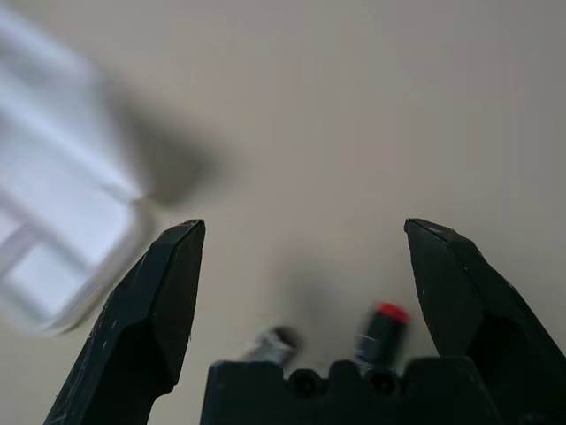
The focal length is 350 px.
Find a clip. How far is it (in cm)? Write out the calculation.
Pixel: (270, 346)
Endpoints: (258, 337), (287, 365)
Apparent size = √((287 − 258)² + (365 − 337)²) = 40 px
Physical size ≈ 2.0 cm
Depth = focal length × physical size ÷ apparent size = 350 × 2.0 ÷ 40 = 17.5 cm
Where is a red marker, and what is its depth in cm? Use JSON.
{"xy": [380, 328], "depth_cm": 17.1}
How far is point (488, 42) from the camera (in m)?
0.229
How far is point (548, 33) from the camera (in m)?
0.226
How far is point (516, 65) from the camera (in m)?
0.221
